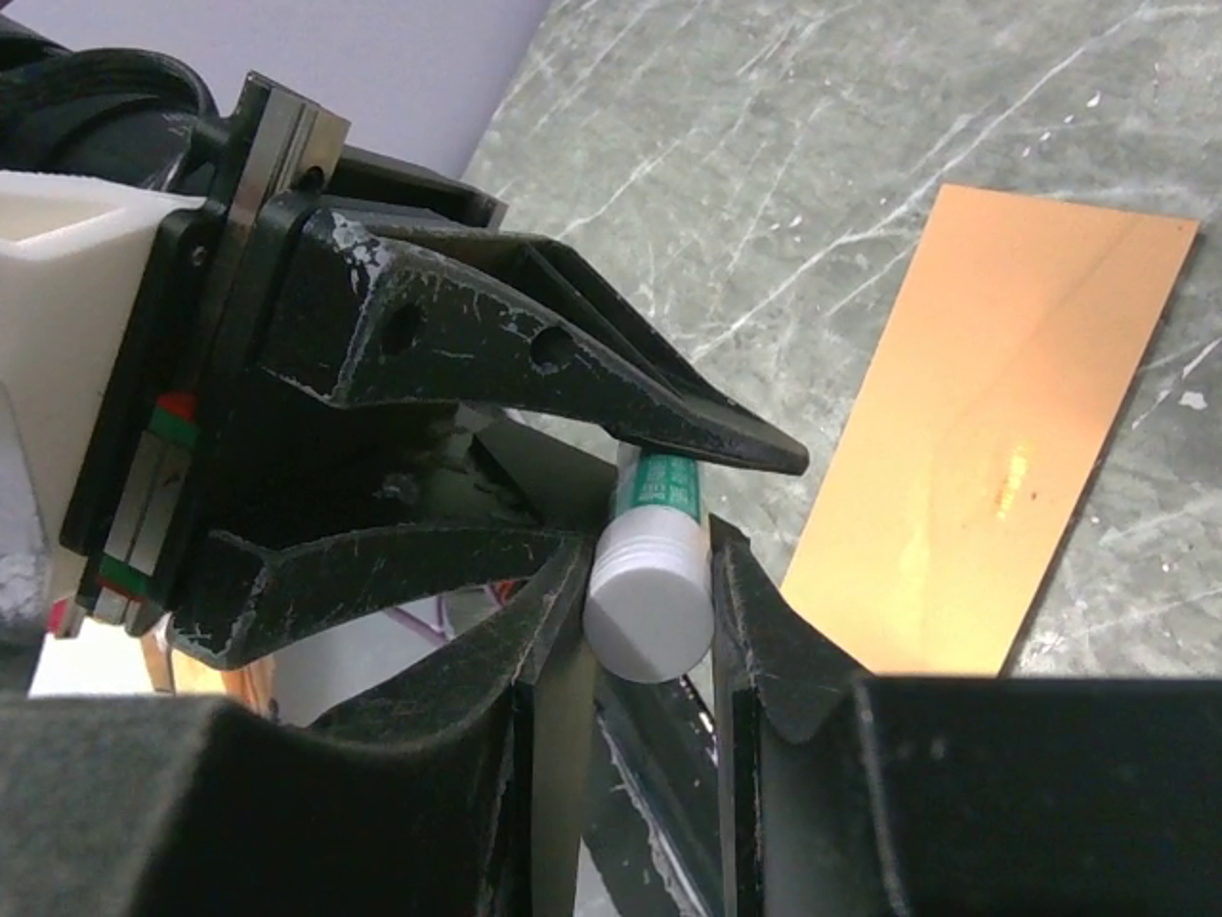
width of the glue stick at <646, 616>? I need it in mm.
About 18 millimeters.
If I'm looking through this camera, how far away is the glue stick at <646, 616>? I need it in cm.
About 12.3 centimeters.
